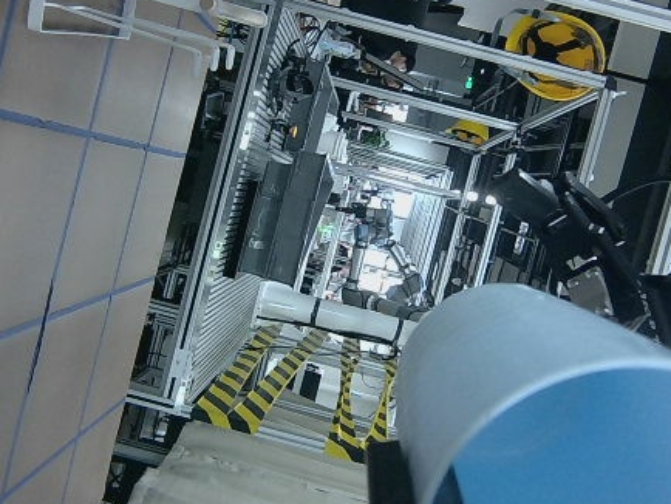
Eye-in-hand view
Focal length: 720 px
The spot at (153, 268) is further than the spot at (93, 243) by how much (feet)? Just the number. 1.1
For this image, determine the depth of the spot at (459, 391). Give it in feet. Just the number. 0.5
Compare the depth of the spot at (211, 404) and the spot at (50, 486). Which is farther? spot at (211, 404)
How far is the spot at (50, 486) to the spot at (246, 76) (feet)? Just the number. 3.9
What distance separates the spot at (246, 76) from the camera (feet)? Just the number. 6.3
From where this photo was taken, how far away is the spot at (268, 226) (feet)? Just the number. 7.0
